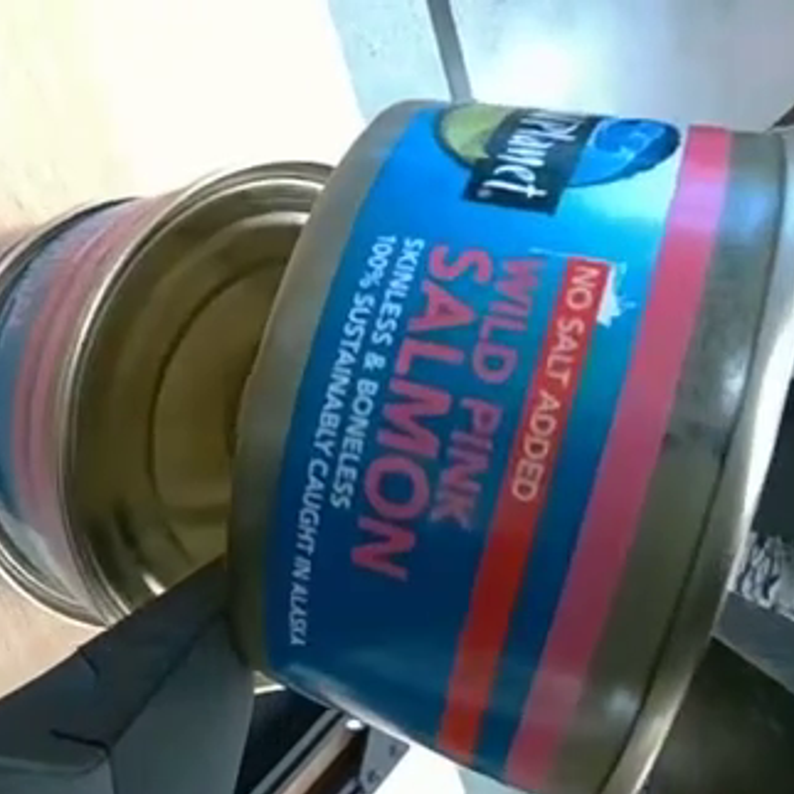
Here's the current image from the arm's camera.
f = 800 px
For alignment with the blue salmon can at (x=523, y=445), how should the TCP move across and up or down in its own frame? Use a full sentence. To line the gripper up with the blue salmon can at (x=523, y=445), it should move 0.4 centimetres right and 3.0 centimetres up.
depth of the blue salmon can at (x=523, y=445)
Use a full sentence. The camera sees the blue salmon can at (x=523, y=445) at a depth of 7.2 centimetres.
